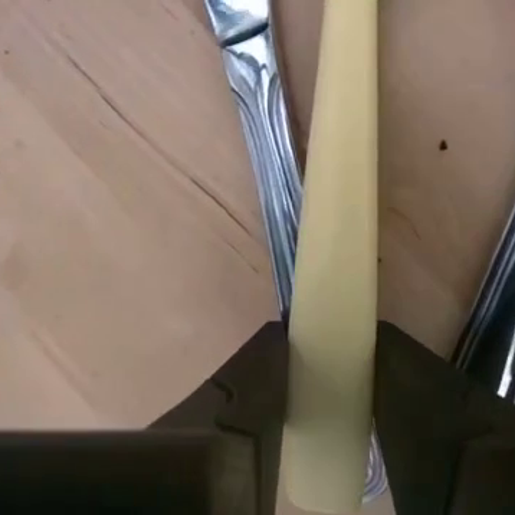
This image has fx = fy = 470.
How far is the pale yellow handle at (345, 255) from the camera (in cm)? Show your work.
Real span ≈ 1.5 cm
Endpoints: (297, 253), (376, 257)
Apparent span = √((376 - 297)² + (257 - 253)²) = 79 px
Distance = focal length × real span / apparent span = 470 × 1.5 / 79 = 8.9 cm
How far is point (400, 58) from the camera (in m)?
0.096
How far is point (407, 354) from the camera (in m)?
0.086
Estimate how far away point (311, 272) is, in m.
0.088
